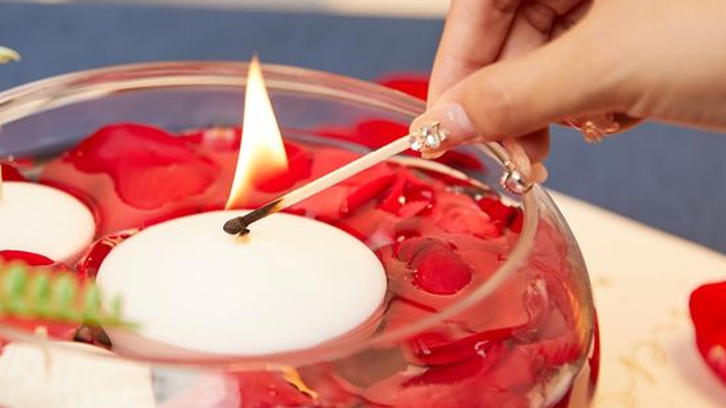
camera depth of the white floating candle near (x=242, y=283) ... 47.3 centimeters
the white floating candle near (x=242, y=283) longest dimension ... 7.1 centimeters
